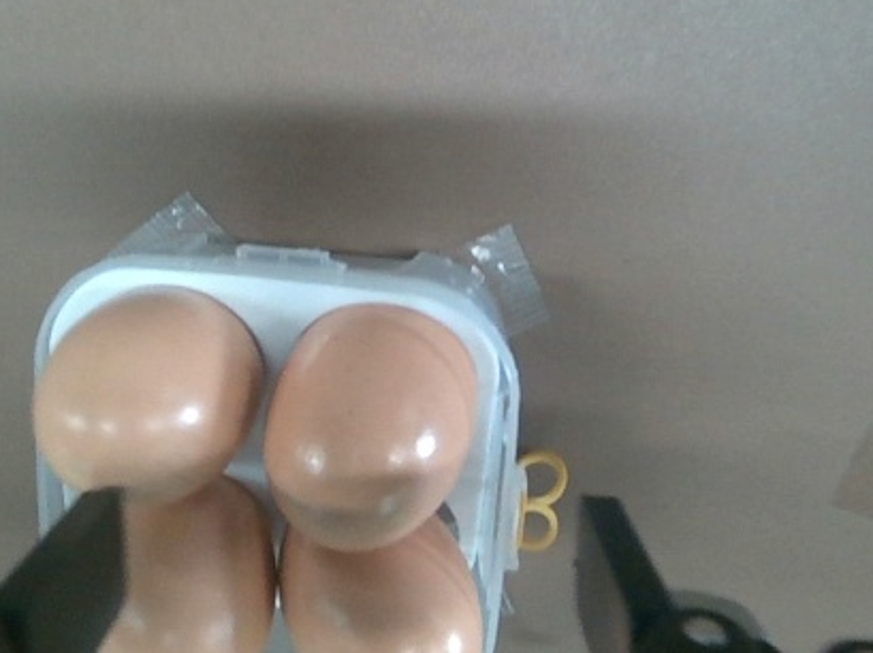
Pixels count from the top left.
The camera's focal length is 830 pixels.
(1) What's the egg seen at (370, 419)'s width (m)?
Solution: about 0.038m
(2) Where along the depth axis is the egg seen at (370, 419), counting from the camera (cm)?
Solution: about 15.1cm
